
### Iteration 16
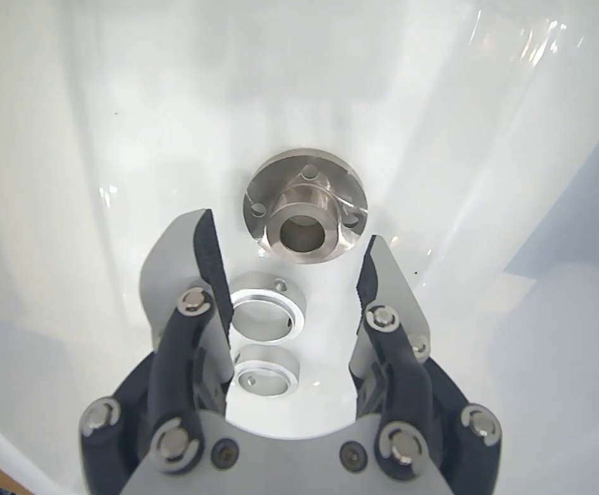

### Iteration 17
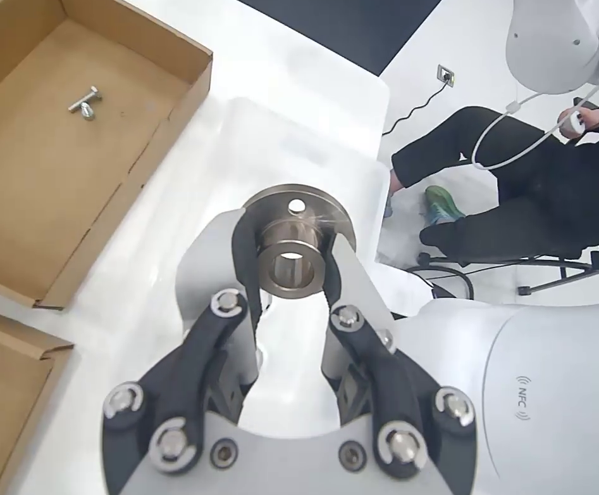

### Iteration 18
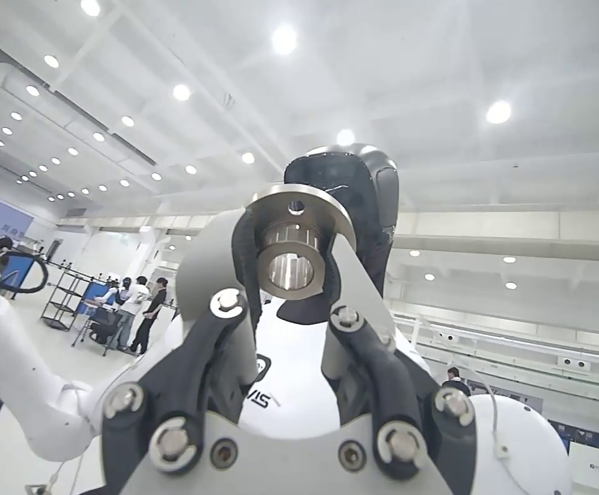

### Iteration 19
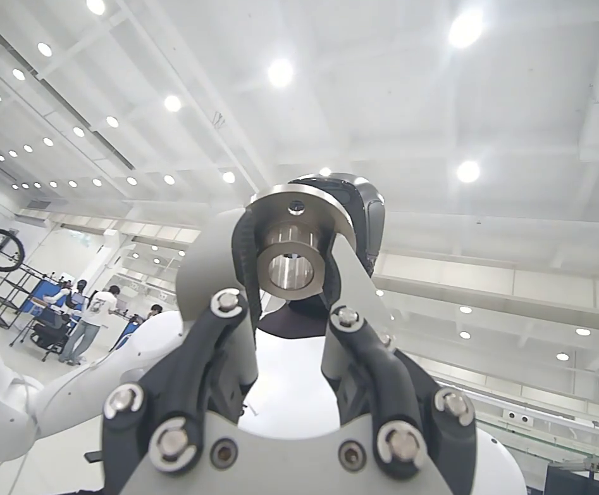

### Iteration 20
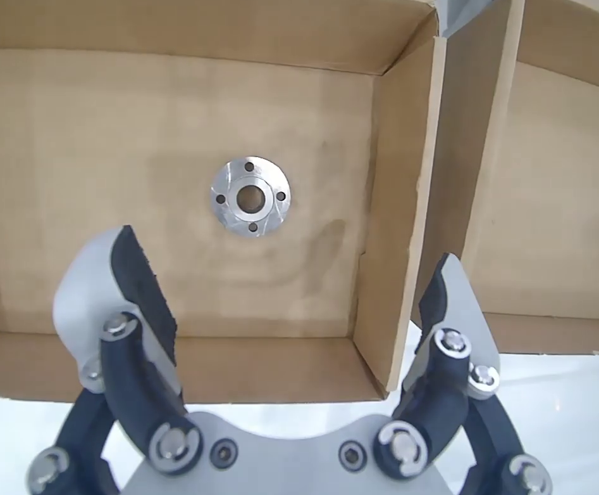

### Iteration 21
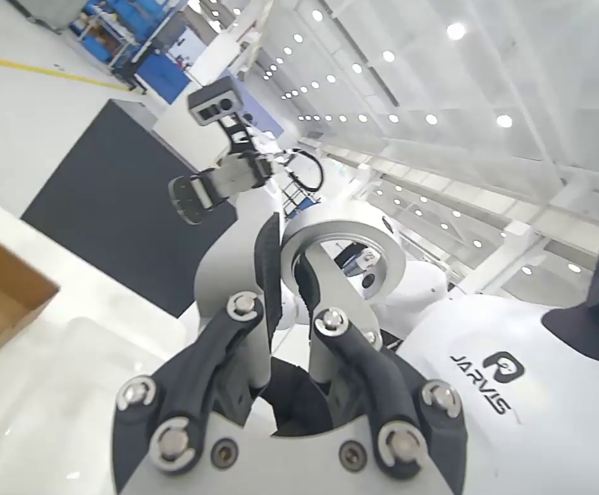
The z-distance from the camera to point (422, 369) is fourteen inches.
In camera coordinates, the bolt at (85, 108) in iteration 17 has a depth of thirteen inches.
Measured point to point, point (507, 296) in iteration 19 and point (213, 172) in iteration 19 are two hundred two inches apart.
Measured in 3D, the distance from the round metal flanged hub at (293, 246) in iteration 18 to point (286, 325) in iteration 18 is eleven inches.
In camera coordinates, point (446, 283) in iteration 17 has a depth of fifty-six inches.
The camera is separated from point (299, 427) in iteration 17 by thirteen inches.
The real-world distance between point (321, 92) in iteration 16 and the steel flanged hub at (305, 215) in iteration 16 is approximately two inches.
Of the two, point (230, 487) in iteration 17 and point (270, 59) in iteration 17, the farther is point (270, 59) in iteration 17.
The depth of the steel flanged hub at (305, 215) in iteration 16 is five inches.
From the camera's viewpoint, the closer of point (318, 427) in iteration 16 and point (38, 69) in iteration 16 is point (38, 69) in iteration 16.
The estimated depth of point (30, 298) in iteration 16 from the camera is eight inches.
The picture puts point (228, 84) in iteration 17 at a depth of sixteen inches.
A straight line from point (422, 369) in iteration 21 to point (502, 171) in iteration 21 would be two hundred fifty-two inches long.
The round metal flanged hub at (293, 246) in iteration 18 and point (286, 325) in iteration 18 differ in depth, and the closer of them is the round metal flanged hub at (293, 246) in iteration 18.
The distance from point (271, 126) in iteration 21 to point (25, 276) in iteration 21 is two hundred ninety-one inches.
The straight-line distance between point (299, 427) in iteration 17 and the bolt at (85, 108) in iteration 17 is seventeen inches.
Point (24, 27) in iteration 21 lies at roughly one hundred thirty-four inches from the camera.
